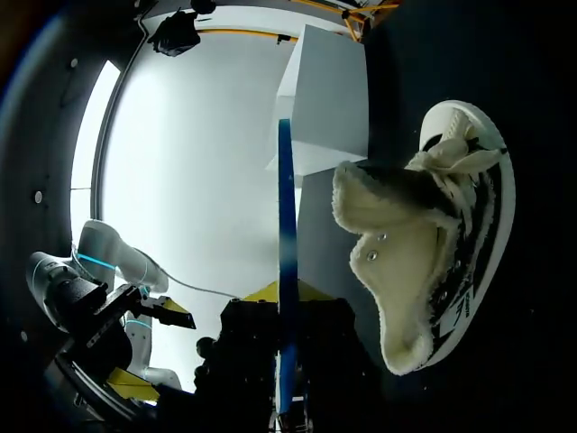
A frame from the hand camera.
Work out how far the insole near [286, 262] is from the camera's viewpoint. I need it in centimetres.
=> 8.4
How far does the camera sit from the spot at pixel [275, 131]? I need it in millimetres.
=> 634
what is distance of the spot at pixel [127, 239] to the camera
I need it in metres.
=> 1.268
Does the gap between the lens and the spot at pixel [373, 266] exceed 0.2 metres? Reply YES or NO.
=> NO
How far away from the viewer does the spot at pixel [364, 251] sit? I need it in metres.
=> 0.140
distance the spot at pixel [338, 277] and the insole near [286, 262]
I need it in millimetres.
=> 314
